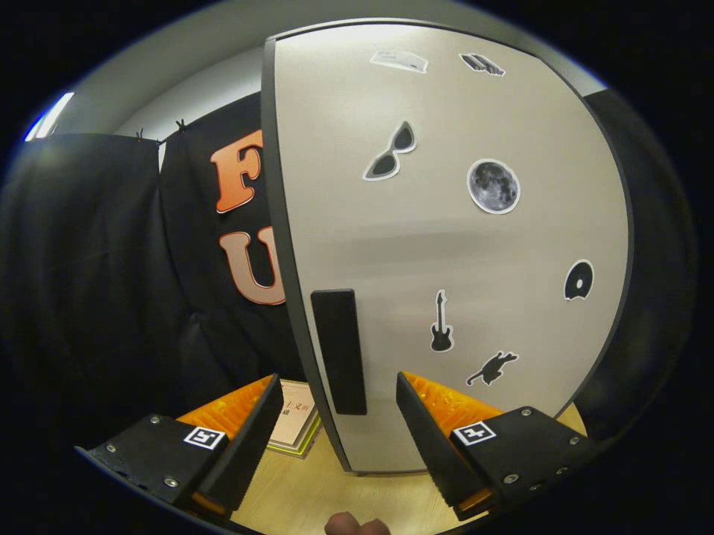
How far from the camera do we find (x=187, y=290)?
77.1cm

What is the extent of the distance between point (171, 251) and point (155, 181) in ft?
1.247

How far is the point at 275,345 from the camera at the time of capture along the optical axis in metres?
0.792

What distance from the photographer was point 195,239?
765mm

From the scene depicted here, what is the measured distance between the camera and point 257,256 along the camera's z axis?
0.729 meters

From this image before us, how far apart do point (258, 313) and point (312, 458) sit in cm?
56.3

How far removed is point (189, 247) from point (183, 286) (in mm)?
179

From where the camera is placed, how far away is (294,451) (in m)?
0.367

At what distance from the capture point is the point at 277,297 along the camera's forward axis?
747 millimetres

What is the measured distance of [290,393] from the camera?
0.537 meters

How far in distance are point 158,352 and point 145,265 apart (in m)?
0.384

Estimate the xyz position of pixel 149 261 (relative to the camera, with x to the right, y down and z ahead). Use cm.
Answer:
(-77.8, -3.5, 67.2)

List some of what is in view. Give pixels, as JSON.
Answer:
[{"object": "dark vertical handle", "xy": [339, 350]}, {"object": "shoe cabinet", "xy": [453, 245]}]

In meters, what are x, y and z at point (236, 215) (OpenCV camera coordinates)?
(-0.393, -0.201, 0.721)

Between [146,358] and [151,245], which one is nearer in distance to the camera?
[146,358]

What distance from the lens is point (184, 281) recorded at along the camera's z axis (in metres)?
0.769
